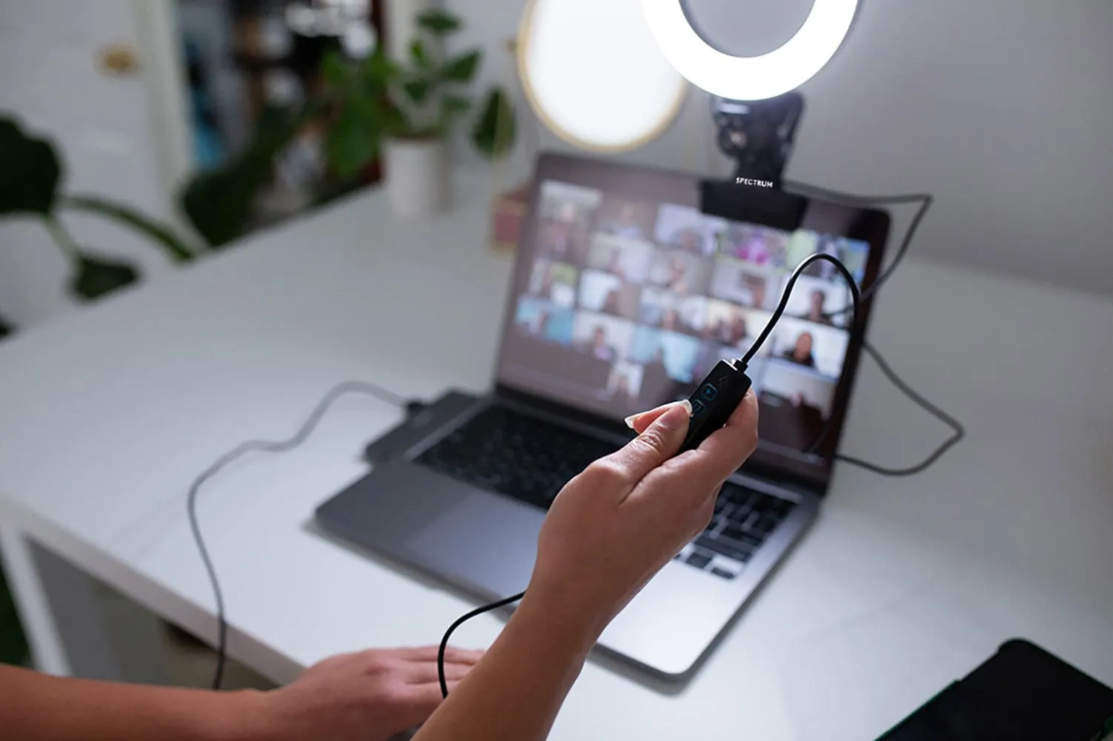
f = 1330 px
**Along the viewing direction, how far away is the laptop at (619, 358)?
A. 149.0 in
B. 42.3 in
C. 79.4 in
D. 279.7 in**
B.

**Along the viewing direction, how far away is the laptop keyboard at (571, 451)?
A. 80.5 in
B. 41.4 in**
B.

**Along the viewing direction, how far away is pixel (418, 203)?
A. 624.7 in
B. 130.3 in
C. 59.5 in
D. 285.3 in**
C.

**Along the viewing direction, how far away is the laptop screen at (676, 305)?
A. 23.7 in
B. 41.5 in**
B.

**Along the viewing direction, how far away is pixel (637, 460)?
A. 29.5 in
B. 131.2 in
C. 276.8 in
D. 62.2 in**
A.

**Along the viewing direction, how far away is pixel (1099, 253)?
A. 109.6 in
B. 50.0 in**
B.

